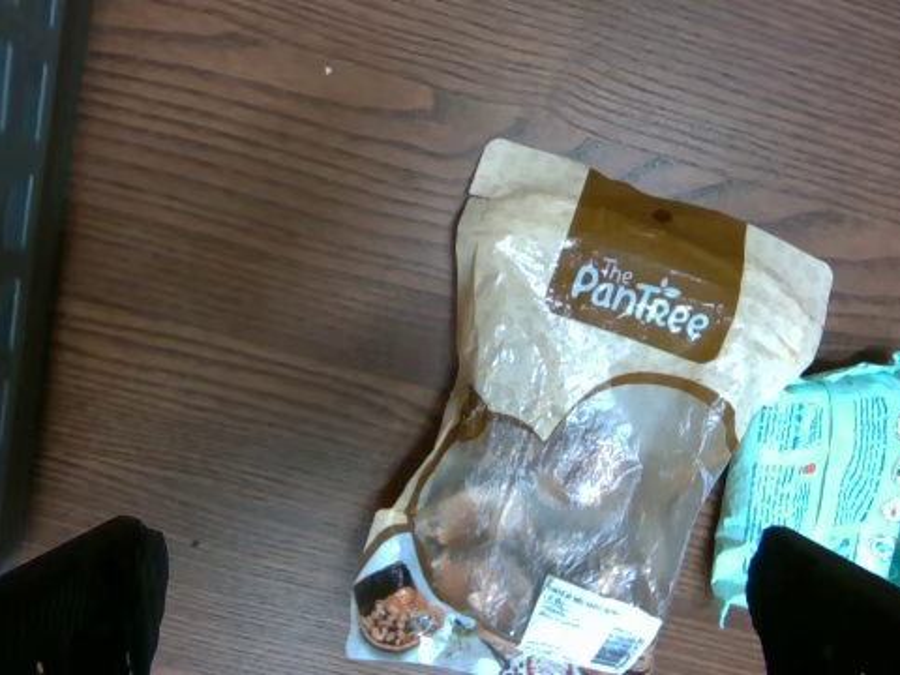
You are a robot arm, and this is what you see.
- Is a rightward move in the image the correct choice for getting from the white label at pixel (587, 630) to the teal packet at pixel (820, 460)?
- yes
- If the wrist camera were remounted upside down, on which side of the gripper would the teal packet at pixel (820, 460) show up in its photos, right or left?
- left
- Which direction, right or left, would you tug the tan-and-brown snack pouch at pixel (642, 312) to get it nearer the middle of the image?
- left
- Coming at the white label at pixel (587, 630) from the side nearest the gripper: is that from the right or left in the image?
- left
